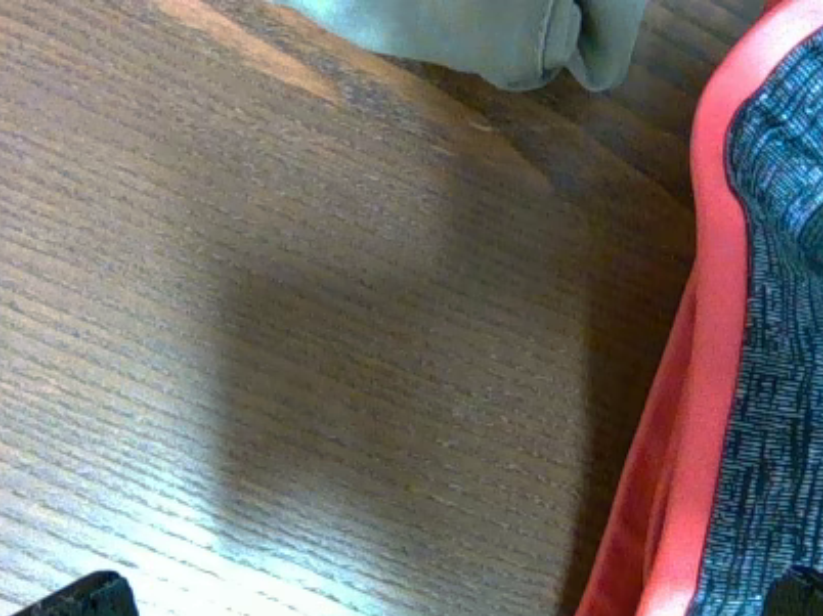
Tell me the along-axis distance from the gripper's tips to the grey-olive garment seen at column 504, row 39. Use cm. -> 9.9 cm.
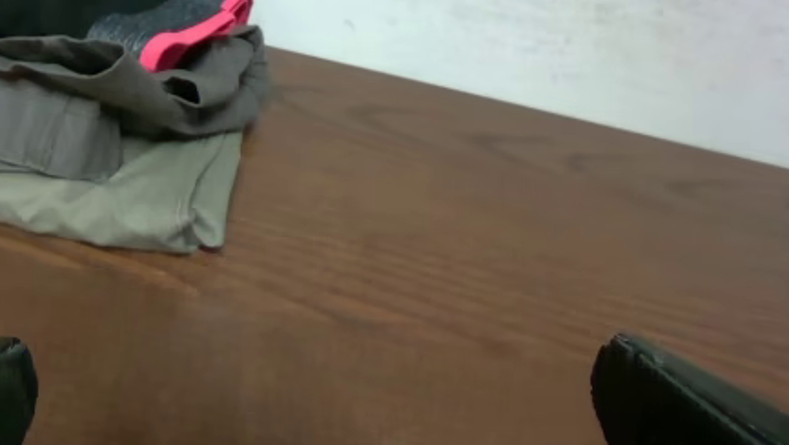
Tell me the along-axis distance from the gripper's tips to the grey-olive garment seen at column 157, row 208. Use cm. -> 20.0 cm.
